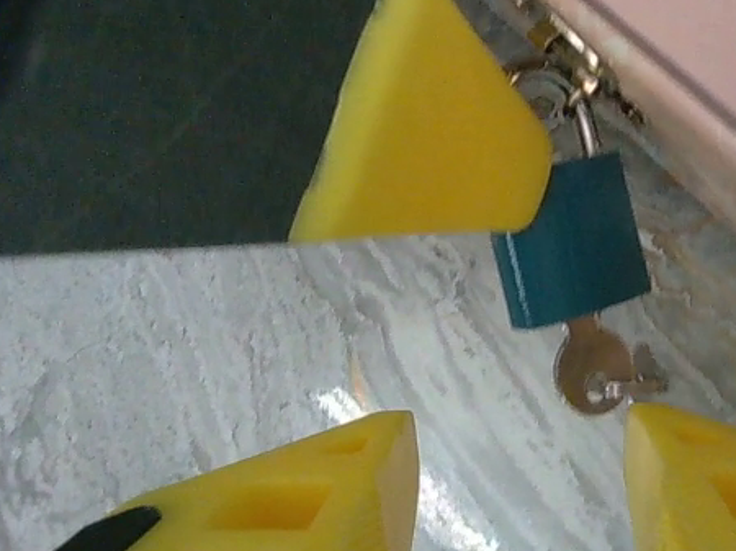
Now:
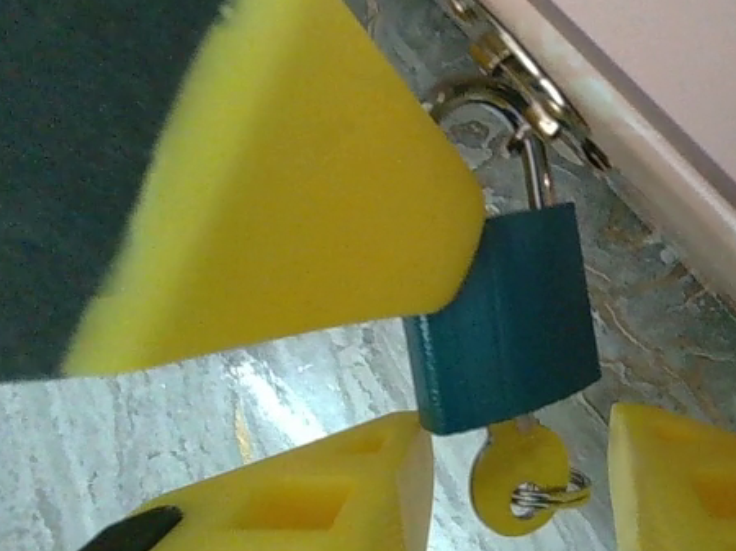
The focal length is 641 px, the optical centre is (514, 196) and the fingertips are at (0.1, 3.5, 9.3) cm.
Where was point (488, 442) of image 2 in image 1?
[568, 335]
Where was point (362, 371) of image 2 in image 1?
[457, 320]
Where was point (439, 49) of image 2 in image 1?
[505, 41]
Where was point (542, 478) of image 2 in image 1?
[612, 370]
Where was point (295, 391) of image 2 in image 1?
[401, 342]
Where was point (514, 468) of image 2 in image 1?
[590, 360]
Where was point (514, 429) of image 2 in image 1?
[587, 325]
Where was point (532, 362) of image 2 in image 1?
[595, 271]
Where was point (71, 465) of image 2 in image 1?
[217, 419]
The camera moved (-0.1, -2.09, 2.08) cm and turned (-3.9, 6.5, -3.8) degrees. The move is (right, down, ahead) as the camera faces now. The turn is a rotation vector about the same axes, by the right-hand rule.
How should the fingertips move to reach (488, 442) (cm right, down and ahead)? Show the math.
In image 1: (568, 335)
Lens distortion: small
With the camera's turn undone = (568, 335) rotated by (3.9, -6.5, 3.8) degrees = (487, 290)
Disparity in y = 290 − 442 = -152 px
Pixels from centre = 290 − 196 = 94 px
Depth = (focal length × move down − pixels from centre × move ahead) ÷ disparity = (641 × (-2.09) − 94 × 2.08) ÷ (-152) = (-1339.69 − 195.52) ÷ (-152) = -1535.21 ÷ (-152) = 10.1 cm
Right of the camera = (x − centre x) × depth ÷ focal length = (488 − 514) × 10.1 ÷ 641 = -0.4 cm
Down from the camera = (y − centre y) × depth ÷ focal length = (442 − 196) × 10.1 ÷ 641 = 3.9 cm
From the fingertips = (right, down, depth) − fingertips = (-0.4, 3.9, 10.1) − (0.1, 3.5, 9.3) = (-0.5, 0.4, 0.8) cm
If I closed now, would that point be between the fingertips? maybe
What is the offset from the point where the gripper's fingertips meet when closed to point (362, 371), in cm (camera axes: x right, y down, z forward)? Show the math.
In image 1: (457, 320)
Lens distortion: small
With the camera's turn undone = (457, 320) rotated by (3.9, -6.5, 3.8) degrees = (377, 271)
Disparity in y = 271 − 371 = -100 px
Pixels from centre = 271 − 196 = 75 px
Depth = (focal length × move down − pixels from centre × move ahead) ÷ disparity = (641 × (-2.09) − 75 × 2.08) ÷ (-100) = (-1339.69 − 156) ÷ (-100) = -1495.69 ÷ (-100) = 15.0 cm
Right of the camera = (x − centre x) × depth ÷ focal length = (362 − 514) × 15.0 ÷ 641 = -3.6 cm
Down from the camera = (y − centre y) × depth ÷ focal length = (371 − 196) × 15.0 ÷ 641 = 4.1 cm
From the fingertips = (right, down, depth) − fingertips = (-3.6, 4.1, 15.0) − (0.1, 3.5, 9.3) = (-3.7, 0.6, 5.7) cm
If I closed now, would that point be between the fingertips? no
